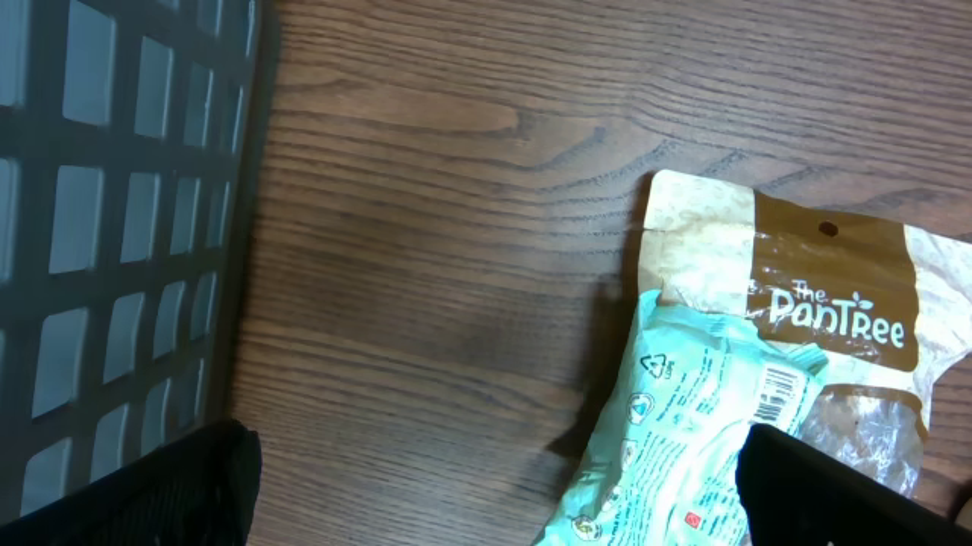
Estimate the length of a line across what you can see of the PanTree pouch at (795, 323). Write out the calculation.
True span: about 12.9 cm
Endpoints: (640, 274), (942, 371)
Apparent span = sqrt((942 - 640)^2 + (371 - 274)^2) = 317 px
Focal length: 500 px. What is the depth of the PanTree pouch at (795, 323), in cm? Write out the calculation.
Depth = focal length * true span / apparent span = 500 * 12.9 / 317 = 20.3 cm
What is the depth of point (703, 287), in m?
0.199
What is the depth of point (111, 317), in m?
0.139
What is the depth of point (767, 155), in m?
0.219
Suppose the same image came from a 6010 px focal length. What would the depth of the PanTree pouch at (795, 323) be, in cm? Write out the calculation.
Depth = focal length * true span / apparent span = 6010 * 12.9 / 317 = 244.6 cm
